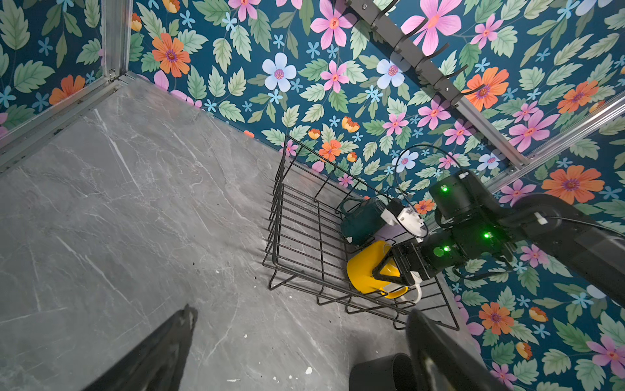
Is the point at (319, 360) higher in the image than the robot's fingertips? No.
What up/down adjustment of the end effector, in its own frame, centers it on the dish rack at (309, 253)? Down: 9.7 inches.
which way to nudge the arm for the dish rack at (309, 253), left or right Right.
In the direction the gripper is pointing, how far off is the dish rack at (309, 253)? 13.3 inches.
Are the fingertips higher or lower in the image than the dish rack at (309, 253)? Lower.
